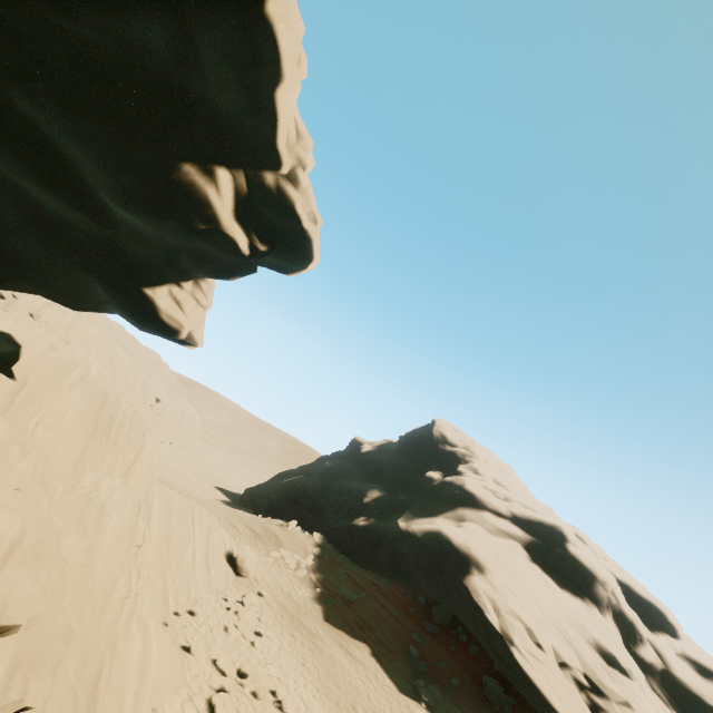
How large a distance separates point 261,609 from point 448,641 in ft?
36.6

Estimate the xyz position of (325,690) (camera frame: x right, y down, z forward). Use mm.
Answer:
(-1278, 13915, 14867)

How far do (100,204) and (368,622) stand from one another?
2356cm

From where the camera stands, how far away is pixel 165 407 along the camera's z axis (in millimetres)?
68438

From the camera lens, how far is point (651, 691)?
23516 mm

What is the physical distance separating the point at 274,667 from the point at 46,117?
18.8 metres

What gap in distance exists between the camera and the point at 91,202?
25.9 ft

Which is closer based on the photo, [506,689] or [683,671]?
[506,689]

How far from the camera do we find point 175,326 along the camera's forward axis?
11.0m

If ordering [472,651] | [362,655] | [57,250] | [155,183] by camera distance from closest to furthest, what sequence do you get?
[155,183]
[57,250]
[362,655]
[472,651]

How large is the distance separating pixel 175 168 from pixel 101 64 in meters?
1.83

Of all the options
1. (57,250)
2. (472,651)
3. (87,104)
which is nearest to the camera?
(87,104)

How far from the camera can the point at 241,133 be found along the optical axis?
753 cm

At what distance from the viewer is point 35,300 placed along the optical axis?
24203mm

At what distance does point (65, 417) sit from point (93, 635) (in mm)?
6736

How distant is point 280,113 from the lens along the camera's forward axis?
7230 mm

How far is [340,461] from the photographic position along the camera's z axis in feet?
153

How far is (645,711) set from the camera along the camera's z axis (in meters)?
18.5

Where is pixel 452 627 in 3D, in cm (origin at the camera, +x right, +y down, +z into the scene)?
(593, 1669, 2194)

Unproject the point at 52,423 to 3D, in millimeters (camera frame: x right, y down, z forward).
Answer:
(-9766, 2168, 11469)

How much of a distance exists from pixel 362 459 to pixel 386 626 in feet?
88.7

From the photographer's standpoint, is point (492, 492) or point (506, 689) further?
point (492, 492)

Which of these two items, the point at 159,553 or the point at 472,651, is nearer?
the point at 159,553
